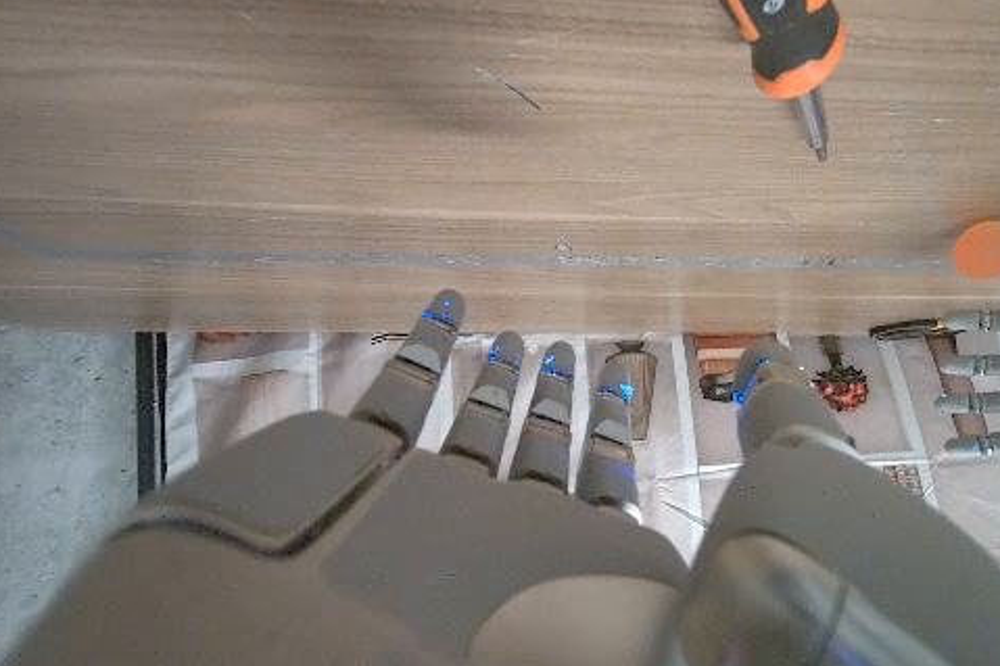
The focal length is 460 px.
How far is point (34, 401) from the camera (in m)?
0.574
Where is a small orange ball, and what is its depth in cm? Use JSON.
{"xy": [988, 247], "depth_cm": 37.5}
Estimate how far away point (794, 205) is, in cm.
34.4
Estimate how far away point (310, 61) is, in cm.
20.4
